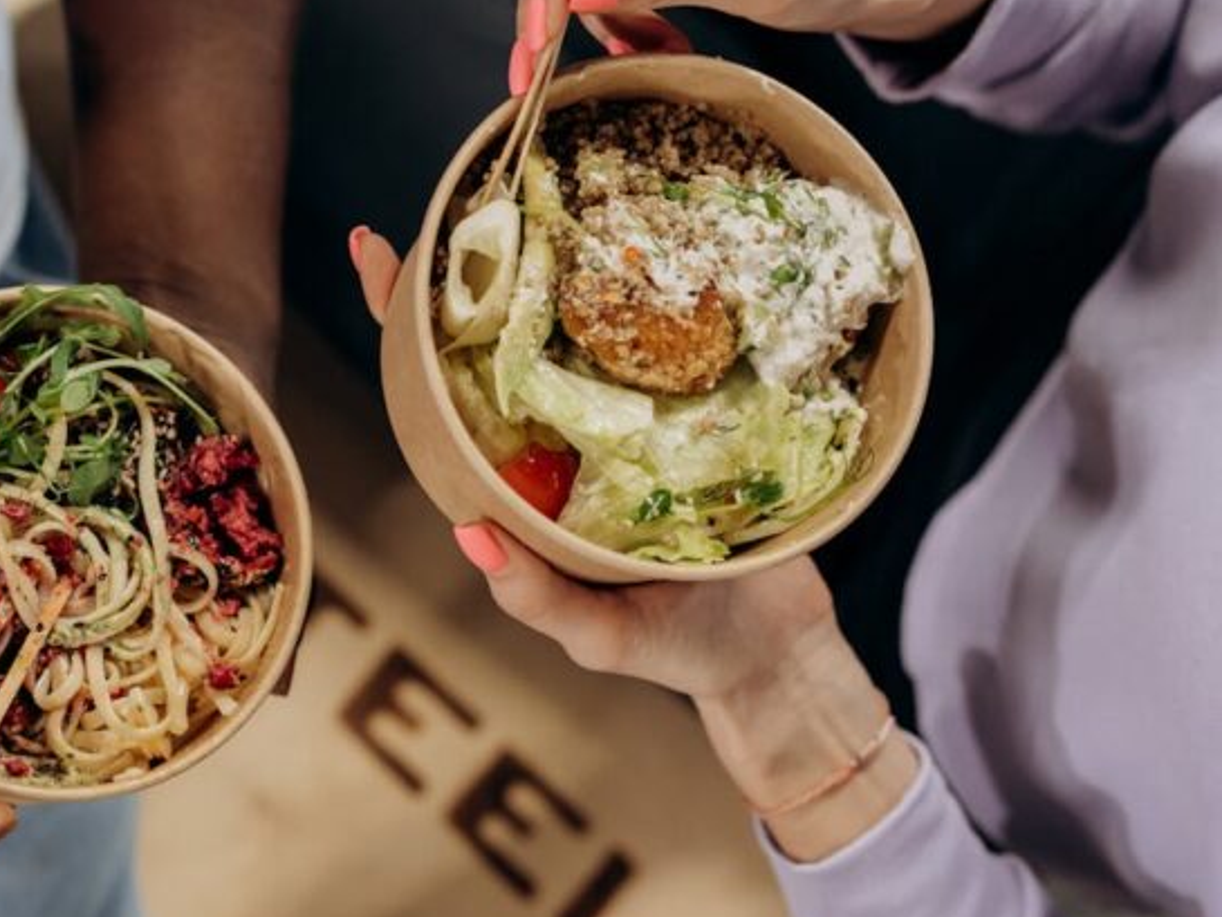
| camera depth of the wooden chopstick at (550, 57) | 63 cm |
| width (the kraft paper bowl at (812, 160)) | 15 cm |
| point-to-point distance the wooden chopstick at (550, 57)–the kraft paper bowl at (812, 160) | 8 cm |
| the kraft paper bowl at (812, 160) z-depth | 65 cm |
